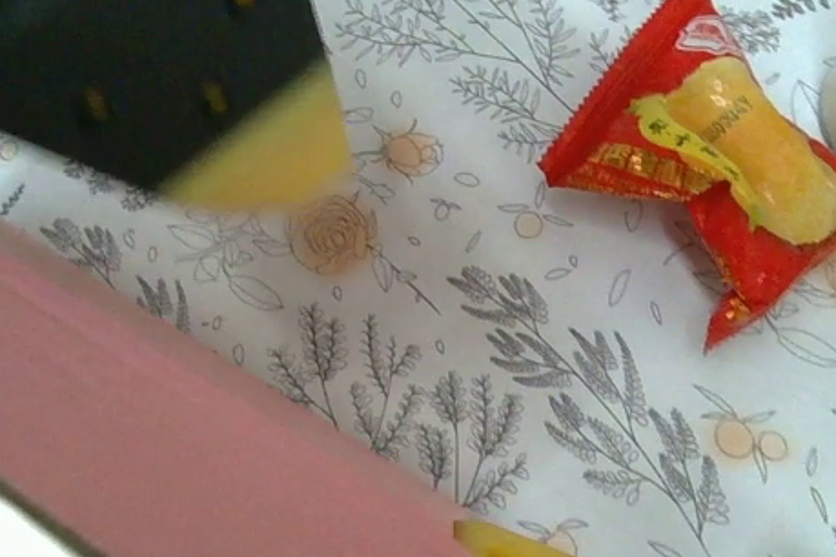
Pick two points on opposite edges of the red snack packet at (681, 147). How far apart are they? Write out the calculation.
Real size ≈ 8.2 cm
Opposite edges: (609, 70), (801, 276)
Size in pixels = √((801 - 609)² + (276 - 70)²) = 282 px
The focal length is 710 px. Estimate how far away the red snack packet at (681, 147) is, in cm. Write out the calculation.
Distance = focal length × real size / size in pixels = 710 × 8.2 / 282 = 20.6 cm
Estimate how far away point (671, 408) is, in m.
0.212
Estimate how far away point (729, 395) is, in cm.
21.2
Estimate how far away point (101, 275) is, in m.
0.238
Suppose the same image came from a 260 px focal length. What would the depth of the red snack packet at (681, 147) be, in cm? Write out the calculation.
Distance = focal length × real size / size in pixels = 260 × 8.2 / 282 = 7.6 cm
